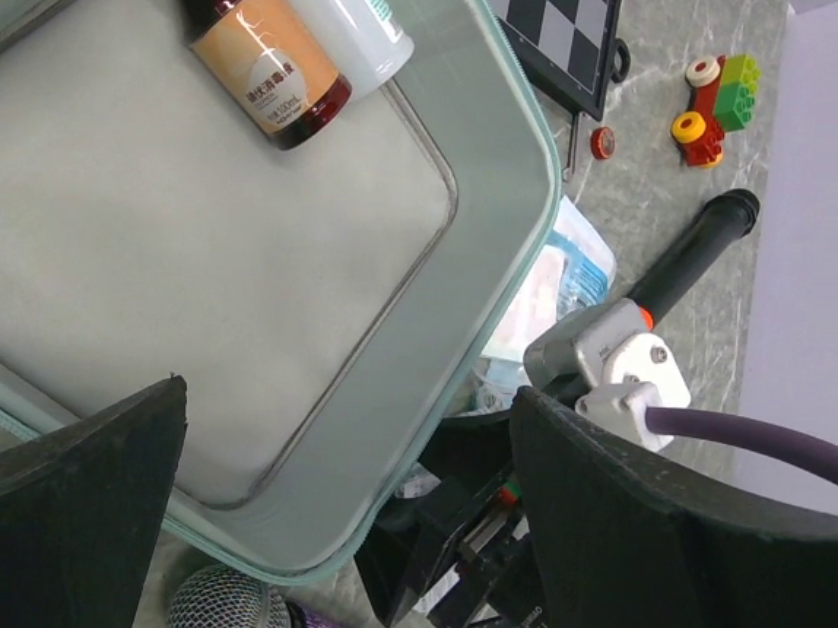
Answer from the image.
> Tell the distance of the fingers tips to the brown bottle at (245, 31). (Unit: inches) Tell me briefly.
Roughly 6.5 inches.
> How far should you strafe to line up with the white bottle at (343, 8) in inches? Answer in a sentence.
I'd say 0.3 inches to the left.
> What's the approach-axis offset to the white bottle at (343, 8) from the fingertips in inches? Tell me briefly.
7.5 inches along the approach axis.
